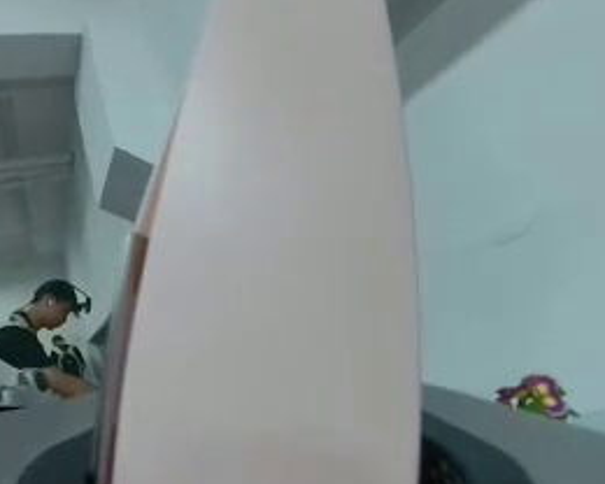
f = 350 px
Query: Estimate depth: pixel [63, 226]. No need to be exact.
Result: 4.11 meters
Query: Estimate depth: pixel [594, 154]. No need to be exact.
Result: 0.40 meters
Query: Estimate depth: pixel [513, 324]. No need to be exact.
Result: 0.55 meters
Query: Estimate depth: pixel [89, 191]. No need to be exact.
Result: 2.33 meters
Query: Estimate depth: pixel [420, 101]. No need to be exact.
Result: 0.57 meters
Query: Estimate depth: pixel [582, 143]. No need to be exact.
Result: 0.41 meters
